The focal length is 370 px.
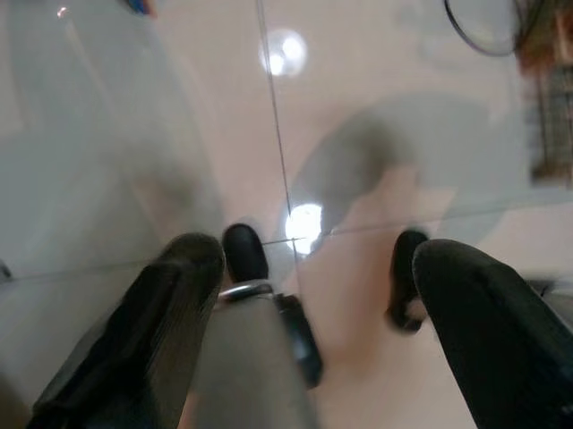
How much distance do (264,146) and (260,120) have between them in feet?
0.15

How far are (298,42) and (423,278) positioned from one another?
0.63 m

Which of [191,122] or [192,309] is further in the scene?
[191,122]

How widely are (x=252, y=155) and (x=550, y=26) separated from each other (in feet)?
1.82

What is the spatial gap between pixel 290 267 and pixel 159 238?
0.792 feet

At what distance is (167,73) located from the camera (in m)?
0.62

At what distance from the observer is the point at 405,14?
2.147ft

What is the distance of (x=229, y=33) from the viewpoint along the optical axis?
2.068 feet

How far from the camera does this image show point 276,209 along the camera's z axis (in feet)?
2.16

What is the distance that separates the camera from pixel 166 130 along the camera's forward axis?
2.068 feet

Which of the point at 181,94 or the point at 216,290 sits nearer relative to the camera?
the point at 216,290

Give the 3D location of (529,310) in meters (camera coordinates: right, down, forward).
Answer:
(0.042, 0.016, 0.064)

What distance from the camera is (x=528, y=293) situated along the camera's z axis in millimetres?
68

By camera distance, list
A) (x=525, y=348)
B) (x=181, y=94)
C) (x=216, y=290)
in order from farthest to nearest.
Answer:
1. (x=181, y=94)
2. (x=216, y=290)
3. (x=525, y=348)

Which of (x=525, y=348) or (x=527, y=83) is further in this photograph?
(x=527, y=83)

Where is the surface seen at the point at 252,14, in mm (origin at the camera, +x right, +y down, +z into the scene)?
(-67, -353, 632)

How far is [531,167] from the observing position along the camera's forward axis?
69.9cm

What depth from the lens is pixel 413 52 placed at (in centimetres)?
65.9

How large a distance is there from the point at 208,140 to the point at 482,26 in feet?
1.79

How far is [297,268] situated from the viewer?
67.1 cm

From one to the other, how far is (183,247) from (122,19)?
677mm

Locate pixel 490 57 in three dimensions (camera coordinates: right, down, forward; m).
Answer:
(0.373, -0.298, 0.677)

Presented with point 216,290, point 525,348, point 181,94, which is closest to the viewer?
point 525,348
